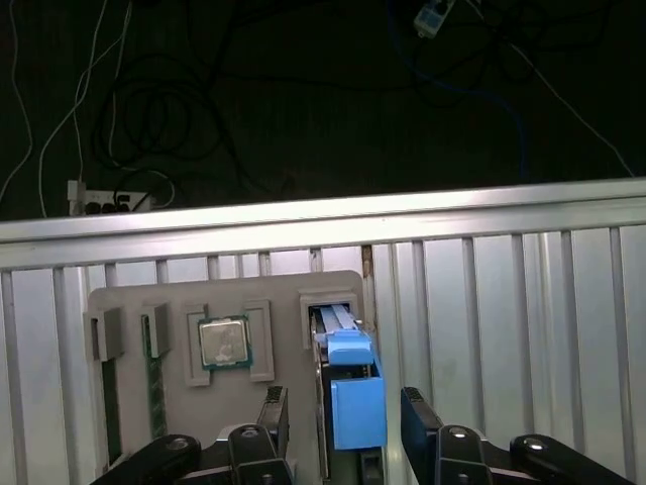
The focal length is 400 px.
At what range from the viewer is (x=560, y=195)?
31.2cm

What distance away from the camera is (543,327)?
1.031 ft

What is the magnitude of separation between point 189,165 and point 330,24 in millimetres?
567

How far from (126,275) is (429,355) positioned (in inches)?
9.56

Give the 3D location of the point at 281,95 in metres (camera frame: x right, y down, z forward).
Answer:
(-0.119, -0.433, 1.132)

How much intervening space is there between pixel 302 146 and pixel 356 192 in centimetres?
20.3

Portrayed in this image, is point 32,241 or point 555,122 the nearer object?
point 32,241

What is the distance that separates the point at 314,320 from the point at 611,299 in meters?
0.24

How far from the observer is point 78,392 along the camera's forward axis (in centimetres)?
30.6

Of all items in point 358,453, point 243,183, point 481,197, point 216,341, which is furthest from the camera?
point 243,183

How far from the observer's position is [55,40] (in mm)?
1135

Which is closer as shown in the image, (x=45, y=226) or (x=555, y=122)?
(x=45, y=226)

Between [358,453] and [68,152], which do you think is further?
[68,152]

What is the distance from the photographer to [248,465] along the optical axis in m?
0.09

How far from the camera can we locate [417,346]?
1.025 feet

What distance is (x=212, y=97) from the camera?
3.711 ft

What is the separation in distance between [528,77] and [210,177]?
3.161 feet

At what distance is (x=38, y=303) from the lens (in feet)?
1.00

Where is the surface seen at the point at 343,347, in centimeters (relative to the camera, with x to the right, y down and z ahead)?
(0.8, 3.7, 14.8)

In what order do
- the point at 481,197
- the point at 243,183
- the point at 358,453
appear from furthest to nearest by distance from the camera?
the point at 243,183
the point at 481,197
the point at 358,453

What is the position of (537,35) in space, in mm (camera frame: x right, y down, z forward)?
(623, -616, 1147)

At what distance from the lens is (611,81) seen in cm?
115.9

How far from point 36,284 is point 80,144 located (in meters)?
1.01
